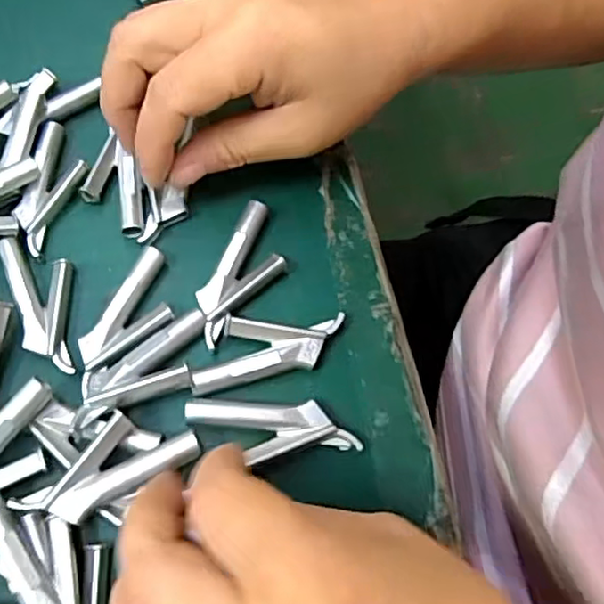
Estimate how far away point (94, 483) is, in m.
0.222
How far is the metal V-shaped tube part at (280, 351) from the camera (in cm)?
25.2
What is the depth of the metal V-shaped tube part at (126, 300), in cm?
25.9
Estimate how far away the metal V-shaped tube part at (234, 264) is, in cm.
26.4
